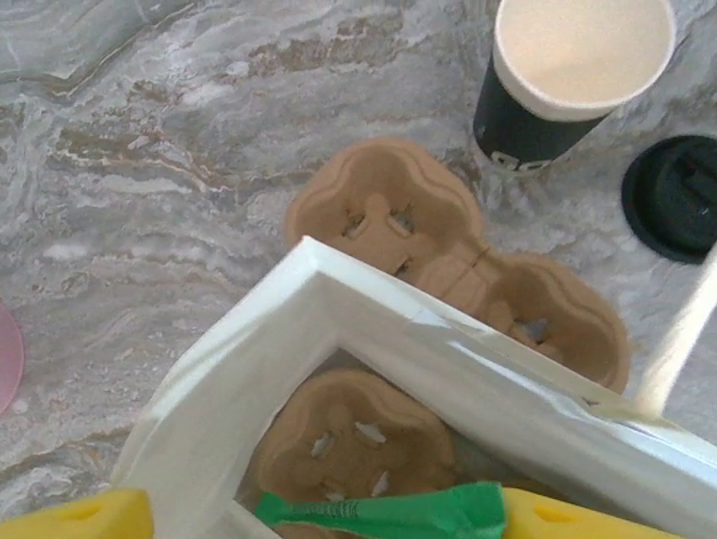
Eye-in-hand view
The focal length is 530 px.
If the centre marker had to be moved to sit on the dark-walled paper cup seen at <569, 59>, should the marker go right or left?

Right

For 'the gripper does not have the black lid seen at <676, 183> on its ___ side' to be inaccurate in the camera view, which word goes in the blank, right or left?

Right

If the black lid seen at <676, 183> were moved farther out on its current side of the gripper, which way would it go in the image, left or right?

Right

